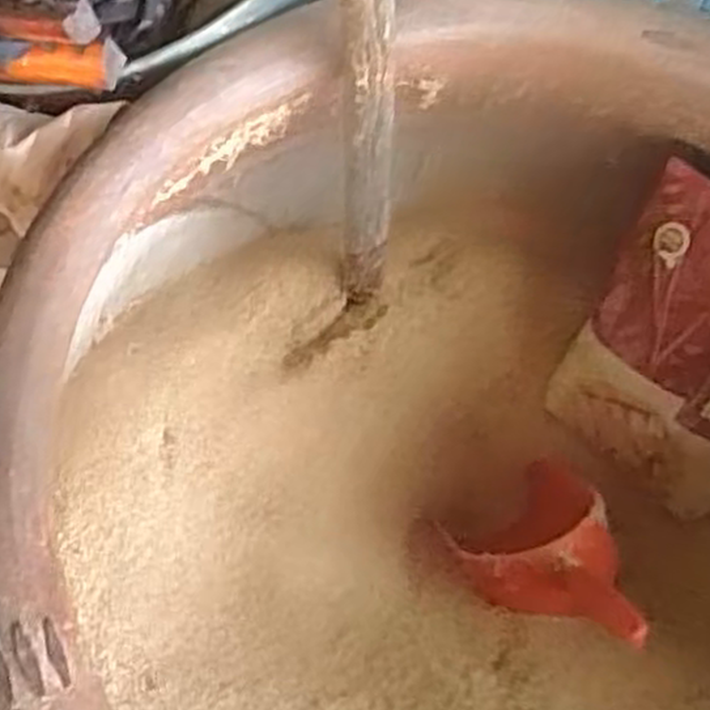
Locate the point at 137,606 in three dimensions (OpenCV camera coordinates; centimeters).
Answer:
(-16.9, 19.4, 71.7)

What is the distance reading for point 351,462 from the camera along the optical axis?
0.933m

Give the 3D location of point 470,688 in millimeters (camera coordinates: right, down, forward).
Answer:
(83, 254, 759)

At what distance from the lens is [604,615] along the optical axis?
0.751 metres

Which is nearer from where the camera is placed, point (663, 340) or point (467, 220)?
point (663, 340)

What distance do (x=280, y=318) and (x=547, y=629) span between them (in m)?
0.373

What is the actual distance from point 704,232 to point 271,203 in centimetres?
40.2

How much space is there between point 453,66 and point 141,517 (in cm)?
45.5

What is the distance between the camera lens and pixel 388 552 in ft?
2.976

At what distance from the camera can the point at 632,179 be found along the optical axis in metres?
0.941

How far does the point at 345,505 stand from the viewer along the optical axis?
35.72 inches

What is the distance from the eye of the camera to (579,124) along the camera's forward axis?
3.058 feet

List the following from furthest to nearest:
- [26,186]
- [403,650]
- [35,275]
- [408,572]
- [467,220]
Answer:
1. [467,220]
2. [408,572]
3. [403,650]
4. [26,186]
5. [35,275]

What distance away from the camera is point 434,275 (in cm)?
102.1

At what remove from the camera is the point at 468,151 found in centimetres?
97.7

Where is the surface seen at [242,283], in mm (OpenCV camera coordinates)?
(-118, -75, 965)

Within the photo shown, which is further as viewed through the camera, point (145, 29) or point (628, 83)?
point (628, 83)

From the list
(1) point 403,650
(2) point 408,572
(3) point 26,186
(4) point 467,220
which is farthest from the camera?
(4) point 467,220

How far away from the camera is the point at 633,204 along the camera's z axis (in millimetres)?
945

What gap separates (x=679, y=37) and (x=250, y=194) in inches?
15.94

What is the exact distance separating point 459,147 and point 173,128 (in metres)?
0.395

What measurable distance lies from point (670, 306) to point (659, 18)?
24.9 centimetres

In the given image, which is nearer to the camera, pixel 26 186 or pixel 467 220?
pixel 26 186
